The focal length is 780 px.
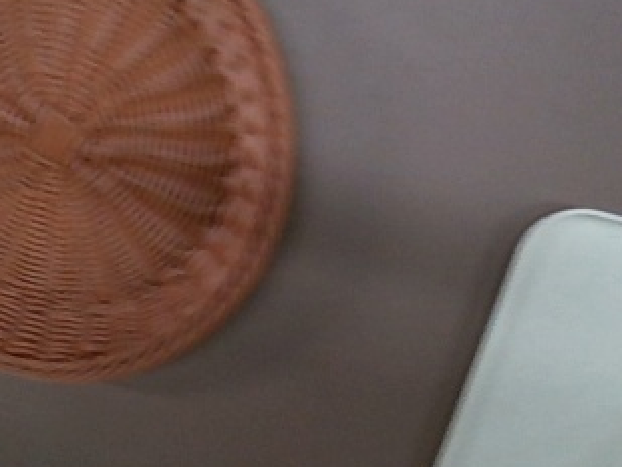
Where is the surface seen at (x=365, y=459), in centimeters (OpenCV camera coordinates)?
(3.7, 15.5, 53.1)

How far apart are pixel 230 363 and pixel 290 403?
49 mm

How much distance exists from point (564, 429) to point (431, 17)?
0.885 feet

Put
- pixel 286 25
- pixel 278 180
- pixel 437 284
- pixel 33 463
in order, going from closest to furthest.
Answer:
pixel 278 180, pixel 286 25, pixel 437 284, pixel 33 463

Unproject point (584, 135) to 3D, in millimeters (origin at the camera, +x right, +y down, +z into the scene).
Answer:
(153, -54, 477)

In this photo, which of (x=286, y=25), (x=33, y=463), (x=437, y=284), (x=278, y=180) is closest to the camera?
(x=278, y=180)

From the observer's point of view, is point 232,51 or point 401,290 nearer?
point 232,51

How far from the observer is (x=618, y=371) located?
0.507m

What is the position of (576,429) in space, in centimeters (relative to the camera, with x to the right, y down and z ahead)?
(16.8, 12.7, 51.7)

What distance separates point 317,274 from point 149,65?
164 mm

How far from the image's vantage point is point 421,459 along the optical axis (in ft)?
1.735

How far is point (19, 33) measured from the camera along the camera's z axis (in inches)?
18.39

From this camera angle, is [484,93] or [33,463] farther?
[33,463]

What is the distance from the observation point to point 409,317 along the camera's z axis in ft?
1.660

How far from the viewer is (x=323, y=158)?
19.10 inches

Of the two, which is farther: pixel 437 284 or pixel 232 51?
pixel 437 284

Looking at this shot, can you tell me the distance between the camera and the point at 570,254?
19.31 inches

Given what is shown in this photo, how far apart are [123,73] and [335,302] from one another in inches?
7.61

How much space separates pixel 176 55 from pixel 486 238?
0.706 ft

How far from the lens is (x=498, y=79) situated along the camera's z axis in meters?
0.473

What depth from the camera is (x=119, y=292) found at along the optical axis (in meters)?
0.496

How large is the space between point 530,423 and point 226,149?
0.262 metres

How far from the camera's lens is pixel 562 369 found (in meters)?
0.508
